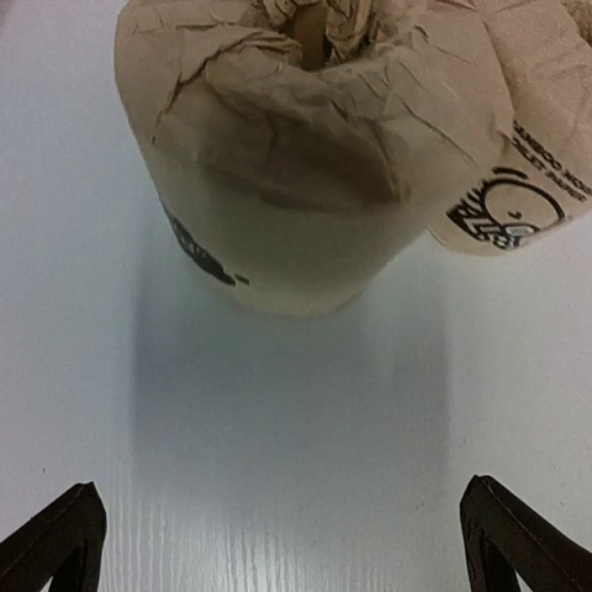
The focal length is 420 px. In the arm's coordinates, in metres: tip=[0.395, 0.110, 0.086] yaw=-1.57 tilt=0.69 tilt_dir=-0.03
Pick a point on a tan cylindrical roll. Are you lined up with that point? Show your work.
Tan cylindrical roll: pixel (586, 70)
Where the gripper would land if it went straight down: (277, 458)
Gap right in the picture ≈ 0.095 m
Gap up in the picture ≈ 0.116 m
Picture right, in the arm's axes = (cos(yaw), sin(yaw)) = (cos(-1.57), sin(-1.57)) = (0.001, -1.000)
Picture up, in the arm's axes = (-sin(yaw), cos(yaw)) = (1.000, 0.001)
Move = gap right · picture right + gap up · picture up = 0.095 · (0.001, -1.000) + 0.116 · (1.000, 0.001) = (0.116, -0.095) m
New position = tip + move = (0.395, 0.110) + (0.116, -0.095) = (0.511, 0.015) m
Distance to move = √(0.116² + (-0.095)²) = 0.150 m
Lined up (within 0.02 m)? 0.150 ≥ 0.02, so no
